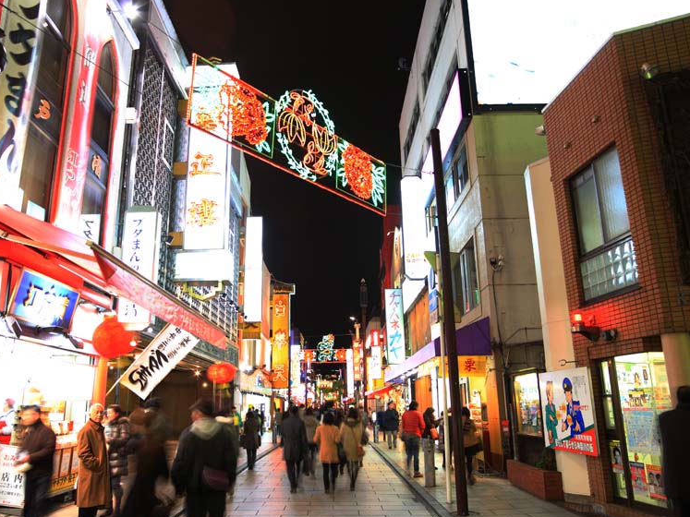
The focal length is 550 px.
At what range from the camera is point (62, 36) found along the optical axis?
1238 cm

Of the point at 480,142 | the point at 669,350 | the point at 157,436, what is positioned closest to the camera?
the point at 157,436

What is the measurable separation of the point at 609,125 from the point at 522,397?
25.1ft

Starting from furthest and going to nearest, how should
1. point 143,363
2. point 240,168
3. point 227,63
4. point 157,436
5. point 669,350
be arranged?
point 240,168 → point 227,63 → point 143,363 → point 669,350 → point 157,436

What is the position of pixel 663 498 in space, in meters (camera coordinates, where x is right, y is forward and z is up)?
(4.67, 8.27, -3.53)

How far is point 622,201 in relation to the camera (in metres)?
9.49

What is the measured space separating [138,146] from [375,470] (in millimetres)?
12766

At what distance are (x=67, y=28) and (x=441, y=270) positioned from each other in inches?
408

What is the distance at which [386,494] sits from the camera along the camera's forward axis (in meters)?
12.4

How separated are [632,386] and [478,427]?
9073 mm

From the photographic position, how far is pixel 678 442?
19.9 ft

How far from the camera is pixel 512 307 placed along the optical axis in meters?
15.6

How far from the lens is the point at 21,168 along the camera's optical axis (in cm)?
1071

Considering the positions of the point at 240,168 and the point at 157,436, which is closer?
the point at 157,436

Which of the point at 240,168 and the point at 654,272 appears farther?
the point at 240,168

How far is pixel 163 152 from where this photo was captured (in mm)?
19805

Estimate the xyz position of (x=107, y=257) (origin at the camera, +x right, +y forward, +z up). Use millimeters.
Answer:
(-4029, 9036, 23)

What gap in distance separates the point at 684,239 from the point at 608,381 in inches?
114

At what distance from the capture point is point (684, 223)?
8276mm

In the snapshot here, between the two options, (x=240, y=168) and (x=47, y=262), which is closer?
(x=47, y=262)

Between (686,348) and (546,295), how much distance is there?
3.97 metres

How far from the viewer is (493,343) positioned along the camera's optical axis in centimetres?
1547

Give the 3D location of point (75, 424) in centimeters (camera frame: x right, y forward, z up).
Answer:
(-647, 1267, -398)
